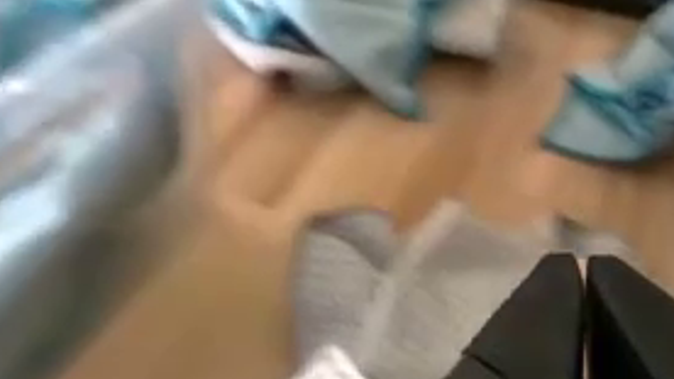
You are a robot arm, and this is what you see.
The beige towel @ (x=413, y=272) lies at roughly 36.8 cm from the camera.
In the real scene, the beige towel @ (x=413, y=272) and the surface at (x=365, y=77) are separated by 19.7 cm, point to point.
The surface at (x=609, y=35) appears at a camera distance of 61.1 cm.
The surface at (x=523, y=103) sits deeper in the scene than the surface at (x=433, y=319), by 18.3 cm.
